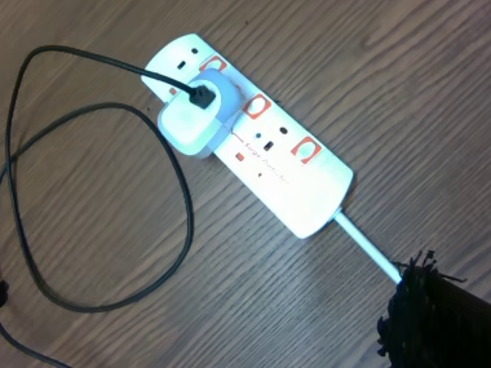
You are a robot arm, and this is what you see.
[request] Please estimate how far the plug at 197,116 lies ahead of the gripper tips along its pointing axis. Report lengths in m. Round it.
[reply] 0.23 m
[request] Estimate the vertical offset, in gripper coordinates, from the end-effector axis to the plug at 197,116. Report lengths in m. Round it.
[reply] down 0.05 m
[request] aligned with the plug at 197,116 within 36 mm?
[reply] no
